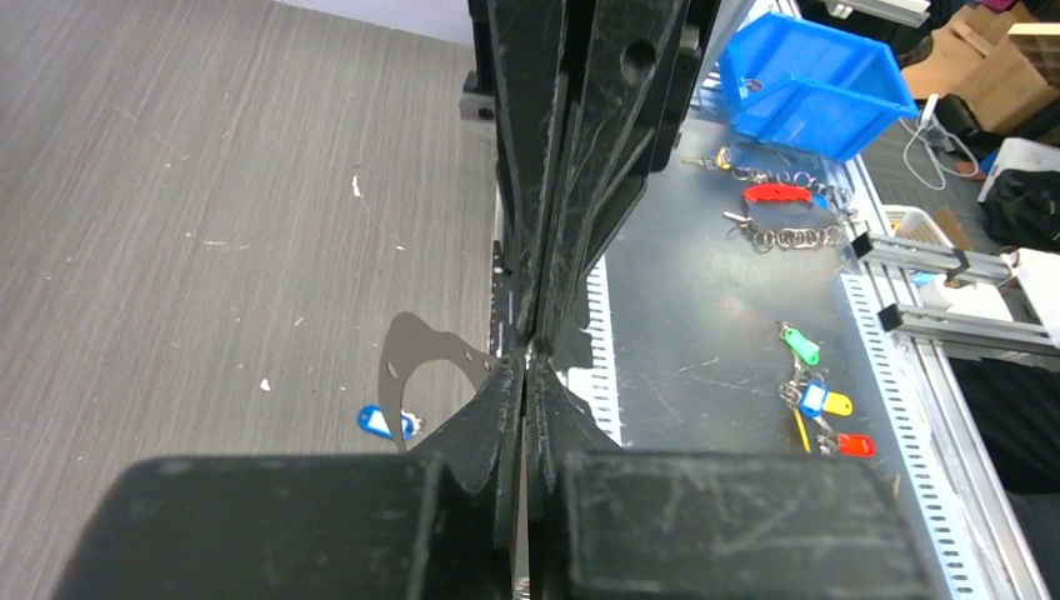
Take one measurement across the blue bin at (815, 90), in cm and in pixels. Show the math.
Real size ≈ 27.9 cm
Opposite edges: (719, 65), (916, 114)
Size in the image = √((916 - 719)² + (114 - 65)²) = 203 px
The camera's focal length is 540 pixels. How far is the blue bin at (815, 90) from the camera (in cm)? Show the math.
Distance from the camera = focal length × real size / size in the image = 540 × 27.9 / 203 = 74.2 cm
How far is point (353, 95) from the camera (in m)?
0.644
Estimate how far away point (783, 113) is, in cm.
75.6
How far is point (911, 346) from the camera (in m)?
0.680
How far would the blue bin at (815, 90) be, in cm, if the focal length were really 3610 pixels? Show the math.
Distance from the camera = focal length × real size / size in the image = 3610 × 27.9 / 203 = 496.2 cm
